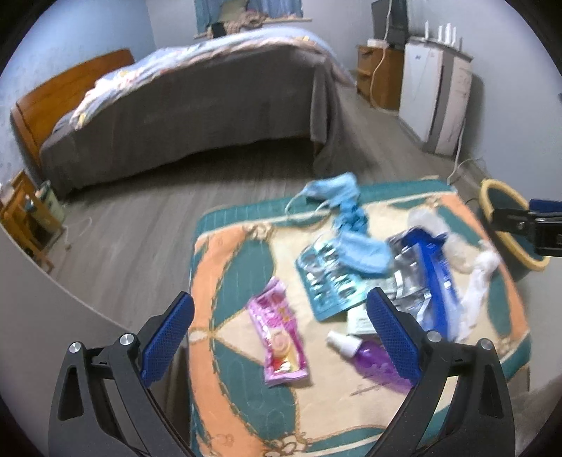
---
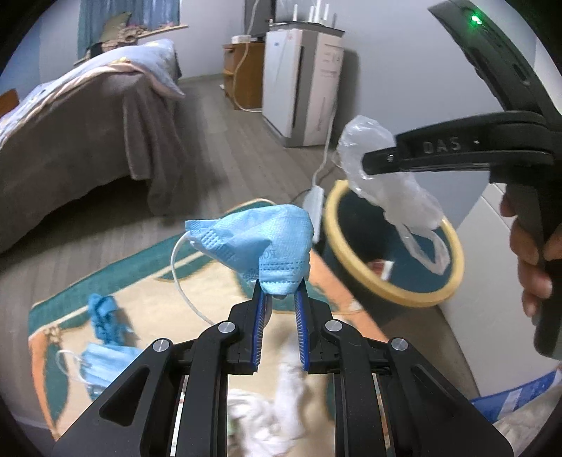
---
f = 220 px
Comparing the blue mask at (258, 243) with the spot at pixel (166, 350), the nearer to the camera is the spot at pixel (166, 350).
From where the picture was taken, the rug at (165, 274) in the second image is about 24.5 centimetres away.
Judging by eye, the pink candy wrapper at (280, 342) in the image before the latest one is 20.8 centimetres from the camera.
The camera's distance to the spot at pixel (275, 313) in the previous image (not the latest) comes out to 23.0 centimetres.
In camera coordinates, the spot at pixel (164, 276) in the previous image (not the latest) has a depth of 56.3 centimetres.
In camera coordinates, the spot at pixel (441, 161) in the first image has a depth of 83.7 centimetres.
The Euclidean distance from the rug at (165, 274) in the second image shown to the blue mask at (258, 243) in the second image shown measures 19.8 centimetres.
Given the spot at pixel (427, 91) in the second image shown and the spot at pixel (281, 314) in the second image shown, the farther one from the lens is the spot at pixel (427, 91) in the second image shown.
